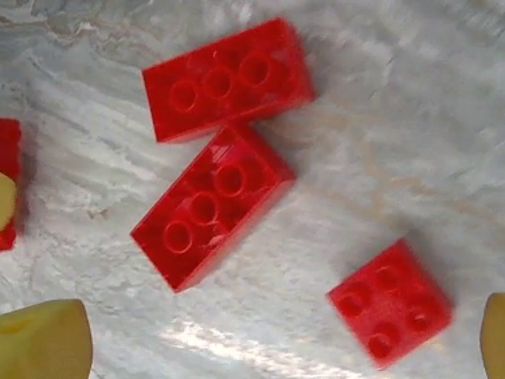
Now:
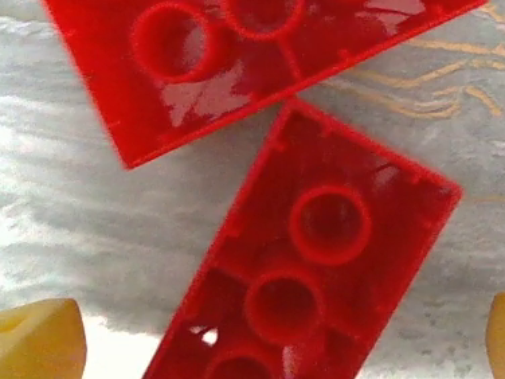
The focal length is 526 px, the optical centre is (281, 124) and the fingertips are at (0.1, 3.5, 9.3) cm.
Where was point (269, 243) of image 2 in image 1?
[203, 180]
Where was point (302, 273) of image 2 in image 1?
[213, 196]
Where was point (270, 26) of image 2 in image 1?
[222, 93]
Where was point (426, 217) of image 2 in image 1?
[266, 184]
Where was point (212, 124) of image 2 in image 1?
[193, 128]
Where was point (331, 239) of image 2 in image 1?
[228, 185]
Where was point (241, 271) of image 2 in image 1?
[190, 188]
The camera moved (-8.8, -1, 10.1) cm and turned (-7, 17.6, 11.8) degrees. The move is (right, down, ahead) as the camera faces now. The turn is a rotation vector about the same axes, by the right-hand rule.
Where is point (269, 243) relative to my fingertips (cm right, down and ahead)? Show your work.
In image 1: (203, 180)
Lens distortion: small
Without the rotation = (203, 180) rotated by (7, -17.6, -11.8) degrees = (35, 152)
Parallax in x = 35 - 269 = -234 px
Pixels from centre = 35 - 281 = -246 px
Depth = (focal length × move right - pixels from centre × move ahead) / parallax = (526 × (-8.8) - (-246) × 10.1) / (-234) = (-4628.8 - (-2484.6)) / (-234) = -2144.2 / (-234) = 9.2 cm
Right of the camera = (x - centre x) × depth / focal length = (269 - 281) × 9.2 / 526 = -0.2 cm
Down from the camera = (y - centre y) × depth / focal length = (243 - 124) × 9.2 / 526 = 2.1 cm
Offset = (right, down, depth) - fingertips = (-0.2, 2.1, 9.2) - (0.1, 3.5, 9.3) = (-0.3, -1.4, -0.1) cm
Is that point where the fingertips would close? maybe
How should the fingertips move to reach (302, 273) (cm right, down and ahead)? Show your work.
In image 1: (213, 196)
Lens distortion: small
Without the rotation = (213, 196) rotated by (7, -17.6, -11.8) degrees = (50, 166)
Parallax in x = 50 - 302 = -252 px
Pixels from centre = 50 - 281 = -231 px
Depth = (focal length × move right - pixels from centre × move ahead) / parallax = (526 × (-8.8) - (-231) × 10.1) / (-252) = (-4628.8 - (-2333.1)) / (-252) = -2295.7 / (-252) = 9.1 cm
Right of the camera = (x - centre x) × depth / focal length = (302 - 281) × 9.1 / 526 = 0.4 cm
Down from the camera = (y - centre y) × depth / focal length = (273 - 124) × 9.1 / 526 = 2.6 cm
Offset = (right, down, depth) - fingertips = (0.4, 2.6, 9.1) - (0.1, 3.5, 9.3) = (0.3, -0.9, -0.2) cm
Is that point where the fingertips would close? yes
